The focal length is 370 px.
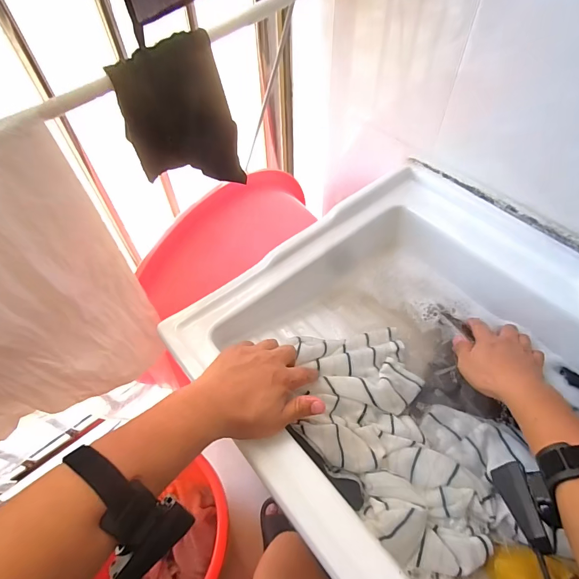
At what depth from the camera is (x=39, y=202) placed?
15.94 inches

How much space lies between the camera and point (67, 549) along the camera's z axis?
245 mm

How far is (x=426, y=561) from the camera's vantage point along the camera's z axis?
1.283 ft

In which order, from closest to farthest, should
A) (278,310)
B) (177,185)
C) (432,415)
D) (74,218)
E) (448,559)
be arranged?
(448,559), (74,218), (432,415), (278,310), (177,185)

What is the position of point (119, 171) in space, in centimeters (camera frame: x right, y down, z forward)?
(-27.8, -19.3, 60.4)

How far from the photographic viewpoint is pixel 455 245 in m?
0.605

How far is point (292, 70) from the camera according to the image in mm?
782

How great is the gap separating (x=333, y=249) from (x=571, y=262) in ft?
1.074

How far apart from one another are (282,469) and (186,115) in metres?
0.411

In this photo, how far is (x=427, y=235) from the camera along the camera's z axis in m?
0.619

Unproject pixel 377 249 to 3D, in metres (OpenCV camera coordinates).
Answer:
(0.150, -0.068, 0.627)

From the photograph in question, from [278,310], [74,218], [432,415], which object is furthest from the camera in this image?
[278,310]

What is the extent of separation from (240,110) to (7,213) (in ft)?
1.545

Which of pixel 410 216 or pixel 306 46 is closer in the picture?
pixel 410 216

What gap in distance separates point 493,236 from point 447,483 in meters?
0.364

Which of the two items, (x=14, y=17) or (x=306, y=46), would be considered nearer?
(x=14, y=17)

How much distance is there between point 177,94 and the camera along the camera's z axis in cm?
42.2

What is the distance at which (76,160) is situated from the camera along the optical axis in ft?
1.727

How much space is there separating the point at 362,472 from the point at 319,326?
0.209 meters

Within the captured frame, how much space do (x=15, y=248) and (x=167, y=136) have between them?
0.211 metres

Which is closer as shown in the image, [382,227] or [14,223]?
[14,223]

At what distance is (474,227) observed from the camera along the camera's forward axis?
585mm

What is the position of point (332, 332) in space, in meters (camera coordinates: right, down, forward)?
(0.065, 0.066, 0.561)
